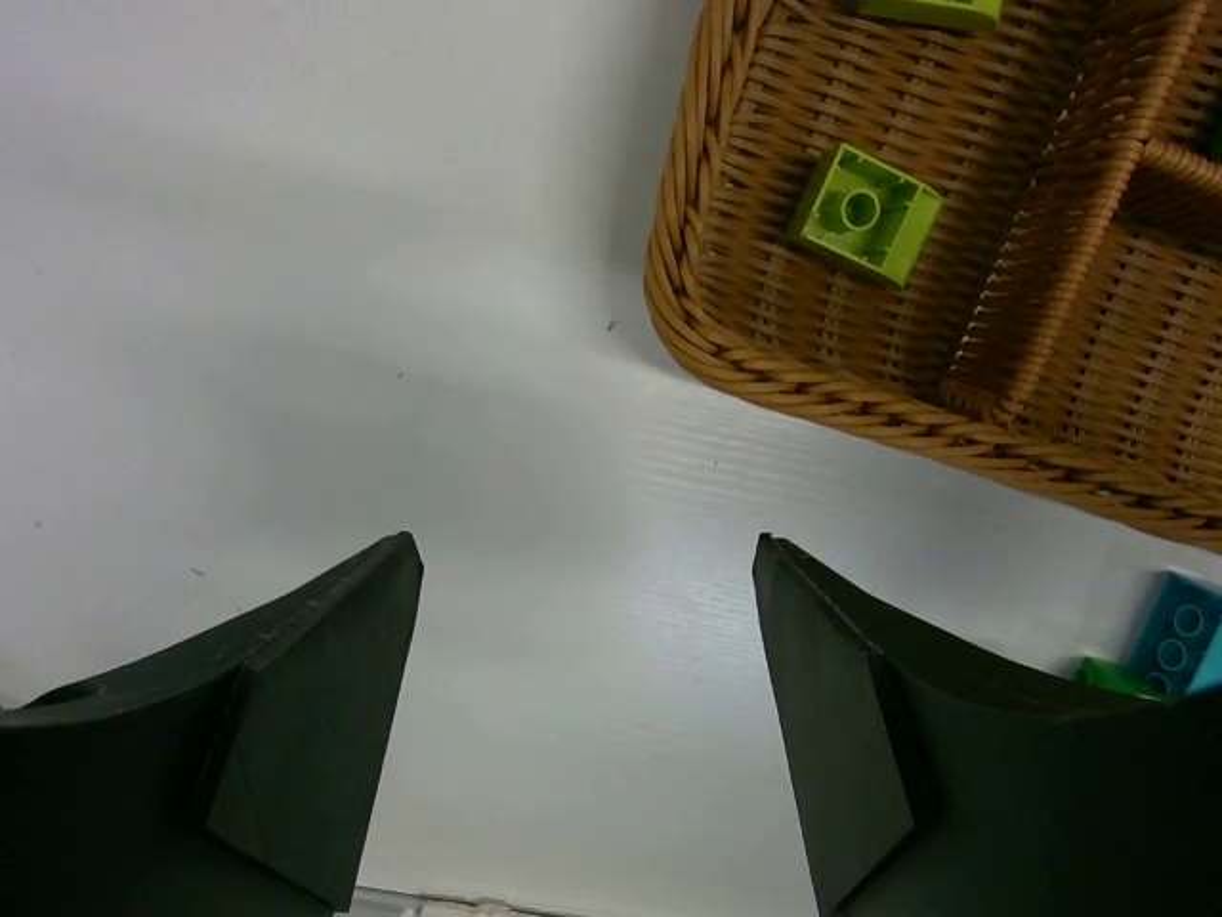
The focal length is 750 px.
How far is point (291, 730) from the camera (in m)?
0.09
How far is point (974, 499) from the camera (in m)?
0.30
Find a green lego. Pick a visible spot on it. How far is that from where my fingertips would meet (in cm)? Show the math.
Where the fingertips would meet: at (584, 552), depth ≈ 14.9 cm
Green lego: at (867, 214), depth ≈ 24.9 cm
Ahead = object depth - fingertip depth = 24.9 - 14.9 = 10.0 cm
Right of the fingertips ≈ 9.0 cm
Down from the fingertips ≈ -10.0 cm
Distance = sqrt(ahead^2 + right^2 + down^2) = sqrt(10.0^2 + 9.0^2 + (-10.0)^2) = 16.8 cm
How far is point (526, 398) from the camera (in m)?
0.28
